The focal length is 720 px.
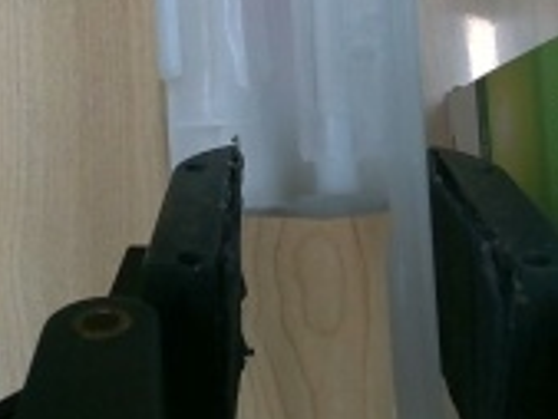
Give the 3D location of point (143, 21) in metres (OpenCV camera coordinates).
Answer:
(-0.034, -0.047, 0.175)

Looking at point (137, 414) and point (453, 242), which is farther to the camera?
point (453, 242)

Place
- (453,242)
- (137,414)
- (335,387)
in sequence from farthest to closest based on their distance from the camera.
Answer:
(335,387) > (453,242) > (137,414)

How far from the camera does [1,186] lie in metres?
0.179

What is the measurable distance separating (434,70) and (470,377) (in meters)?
0.106

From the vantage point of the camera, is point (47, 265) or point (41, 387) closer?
point (41, 387)

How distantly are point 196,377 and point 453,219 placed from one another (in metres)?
0.034

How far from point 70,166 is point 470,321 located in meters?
0.124

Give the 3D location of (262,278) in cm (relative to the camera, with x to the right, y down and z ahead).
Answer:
(-0.4, 1.7, 17.6)

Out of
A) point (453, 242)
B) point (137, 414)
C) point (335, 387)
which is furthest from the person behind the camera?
point (335, 387)

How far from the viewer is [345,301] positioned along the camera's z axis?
17.6 cm

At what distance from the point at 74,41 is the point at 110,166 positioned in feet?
0.107

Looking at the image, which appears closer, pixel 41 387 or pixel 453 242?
pixel 41 387

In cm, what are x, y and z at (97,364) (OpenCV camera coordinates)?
(-1.6, 1.4, 6.5)

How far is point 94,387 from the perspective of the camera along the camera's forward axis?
0.204ft

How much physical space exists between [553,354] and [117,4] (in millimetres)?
140

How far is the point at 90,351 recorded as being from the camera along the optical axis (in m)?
0.067

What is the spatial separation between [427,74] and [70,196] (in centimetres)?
9.3

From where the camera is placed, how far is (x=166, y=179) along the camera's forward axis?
0.178 metres

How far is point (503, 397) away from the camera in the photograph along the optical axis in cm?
7.4

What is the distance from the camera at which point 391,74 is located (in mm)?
72

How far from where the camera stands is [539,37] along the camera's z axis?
169 mm

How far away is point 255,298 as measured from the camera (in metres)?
0.177
